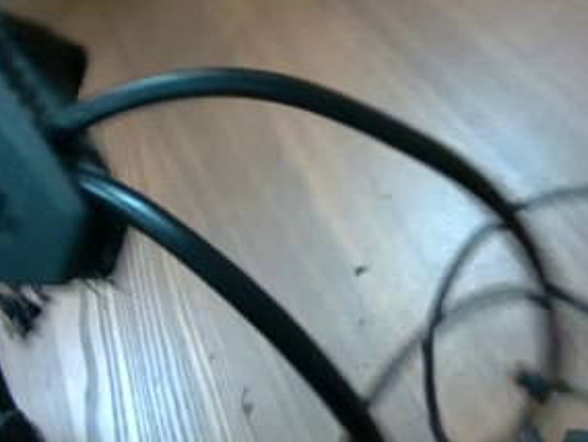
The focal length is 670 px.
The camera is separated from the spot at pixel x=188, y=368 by 53.7 centimeters.
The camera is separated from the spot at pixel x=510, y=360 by 43.1 centimeters.
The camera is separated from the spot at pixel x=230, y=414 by 50.3 centimeters.
